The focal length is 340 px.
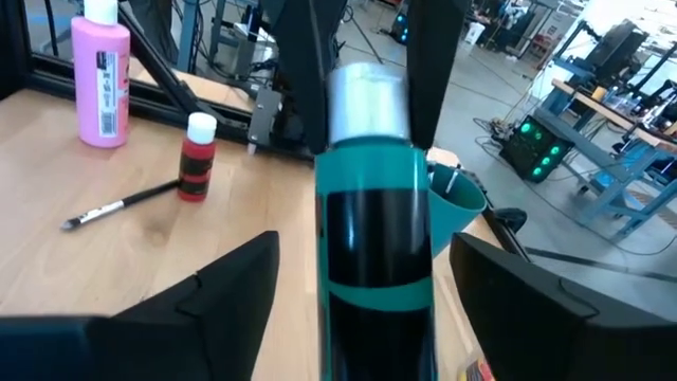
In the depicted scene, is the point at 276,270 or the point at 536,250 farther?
the point at 536,250

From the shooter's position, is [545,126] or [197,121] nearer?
[197,121]

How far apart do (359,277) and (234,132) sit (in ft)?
1.508

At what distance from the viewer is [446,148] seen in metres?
3.140

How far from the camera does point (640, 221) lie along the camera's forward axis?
116.82 inches

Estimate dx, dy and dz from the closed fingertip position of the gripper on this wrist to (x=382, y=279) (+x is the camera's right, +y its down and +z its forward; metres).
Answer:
(0.001, 0.004, -0.024)

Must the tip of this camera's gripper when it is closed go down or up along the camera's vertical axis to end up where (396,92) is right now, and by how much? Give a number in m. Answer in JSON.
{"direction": "up", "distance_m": 0.045}

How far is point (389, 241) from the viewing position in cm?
8.7

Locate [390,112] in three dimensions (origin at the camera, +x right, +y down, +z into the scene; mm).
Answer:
(15, -21, 95)

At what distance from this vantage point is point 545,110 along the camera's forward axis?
3383 millimetres

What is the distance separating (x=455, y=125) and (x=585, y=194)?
4.832 ft

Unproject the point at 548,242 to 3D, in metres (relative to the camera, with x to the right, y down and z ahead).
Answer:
(1.509, 0.395, 2.435)

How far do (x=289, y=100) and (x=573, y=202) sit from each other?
139.98 inches

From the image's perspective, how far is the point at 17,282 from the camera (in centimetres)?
26.3

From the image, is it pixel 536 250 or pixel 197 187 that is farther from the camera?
pixel 536 250

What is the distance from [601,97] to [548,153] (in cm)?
62.4

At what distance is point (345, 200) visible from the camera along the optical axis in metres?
0.090

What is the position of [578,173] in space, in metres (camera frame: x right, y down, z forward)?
(2.270, -0.136, 3.208)

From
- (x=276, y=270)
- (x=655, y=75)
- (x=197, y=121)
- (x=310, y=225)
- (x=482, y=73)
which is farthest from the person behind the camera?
(x=482, y=73)

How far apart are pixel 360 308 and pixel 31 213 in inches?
14.28

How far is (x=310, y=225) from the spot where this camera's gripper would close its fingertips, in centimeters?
32.7

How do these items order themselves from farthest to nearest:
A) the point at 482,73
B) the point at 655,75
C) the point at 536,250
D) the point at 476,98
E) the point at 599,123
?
the point at 482,73 > the point at 476,98 > the point at 599,123 > the point at 655,75 > the point at 536,250

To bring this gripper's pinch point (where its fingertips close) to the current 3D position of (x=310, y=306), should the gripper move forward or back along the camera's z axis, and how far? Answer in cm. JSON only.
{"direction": "forward", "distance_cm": 23.1}

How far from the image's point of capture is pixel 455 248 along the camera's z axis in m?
0.105

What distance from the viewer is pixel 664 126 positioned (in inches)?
102.99

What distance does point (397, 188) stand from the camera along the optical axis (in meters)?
0.089

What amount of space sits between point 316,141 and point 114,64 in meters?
0.361
